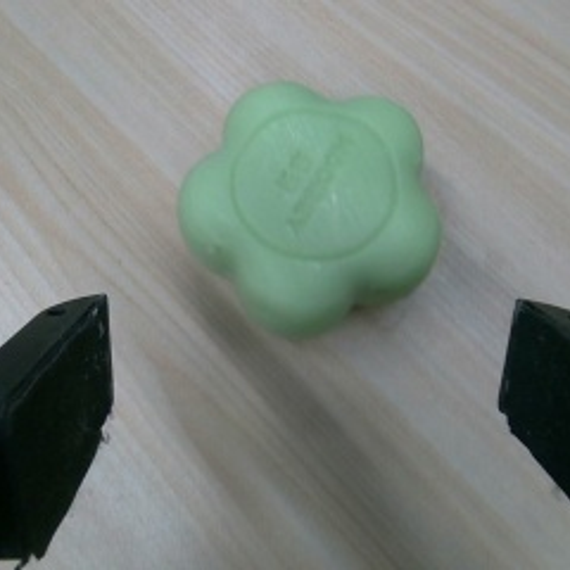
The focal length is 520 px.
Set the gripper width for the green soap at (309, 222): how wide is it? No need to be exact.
Probably around 6 centimeters.

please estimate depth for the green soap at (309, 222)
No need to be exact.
About 12 centimeters from the camera.

